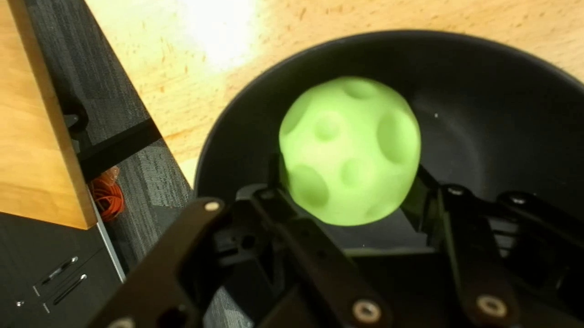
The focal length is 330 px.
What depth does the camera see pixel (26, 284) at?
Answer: 1.155 m
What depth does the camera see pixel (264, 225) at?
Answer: 0.111 m
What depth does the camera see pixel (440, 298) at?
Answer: 0.079 m
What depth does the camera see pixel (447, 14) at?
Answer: 0.146 m
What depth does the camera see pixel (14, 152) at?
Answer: 0.514 m
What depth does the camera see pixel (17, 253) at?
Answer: 1.124 m
